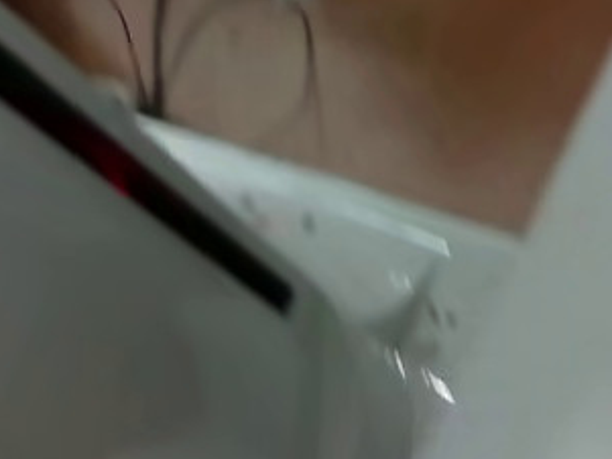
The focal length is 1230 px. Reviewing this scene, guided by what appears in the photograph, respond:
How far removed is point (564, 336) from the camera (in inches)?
11.12

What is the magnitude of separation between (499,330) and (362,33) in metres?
0.830

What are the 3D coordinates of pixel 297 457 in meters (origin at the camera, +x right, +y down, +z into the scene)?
(-0.004, 0.125, 0.674)

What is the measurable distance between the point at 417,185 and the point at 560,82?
0.471 feet

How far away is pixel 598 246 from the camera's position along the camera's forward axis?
0.287m

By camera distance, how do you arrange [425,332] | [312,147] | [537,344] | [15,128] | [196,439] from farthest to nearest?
[312,147]
[425,332]
[196,439]
[15,128]
[537,344]

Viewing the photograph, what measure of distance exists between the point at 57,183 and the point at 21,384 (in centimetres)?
8.1

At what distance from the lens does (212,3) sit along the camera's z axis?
1170 millimetres

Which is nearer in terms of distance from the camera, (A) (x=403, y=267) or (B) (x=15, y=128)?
(B) (x=15, y=128)

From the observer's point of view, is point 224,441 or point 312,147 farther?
point 312,147

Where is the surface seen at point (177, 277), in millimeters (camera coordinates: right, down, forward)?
(-57, 21, 551)

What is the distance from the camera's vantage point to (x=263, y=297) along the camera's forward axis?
620 mm

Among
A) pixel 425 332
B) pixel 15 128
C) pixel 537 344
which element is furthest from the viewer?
pixel 425 332

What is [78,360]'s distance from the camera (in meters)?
0.513

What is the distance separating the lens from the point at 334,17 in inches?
43.84

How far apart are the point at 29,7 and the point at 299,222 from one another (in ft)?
2.051

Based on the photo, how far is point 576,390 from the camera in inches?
10.91

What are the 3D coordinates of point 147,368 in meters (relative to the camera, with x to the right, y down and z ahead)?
(-0.071, 0.062, 0.550)

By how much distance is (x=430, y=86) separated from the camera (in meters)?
1.051

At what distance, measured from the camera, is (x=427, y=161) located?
102.8 cm

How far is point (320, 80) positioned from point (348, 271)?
382mm

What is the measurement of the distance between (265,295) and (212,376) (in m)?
0.055

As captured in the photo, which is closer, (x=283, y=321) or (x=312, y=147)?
(x=283, y=321)
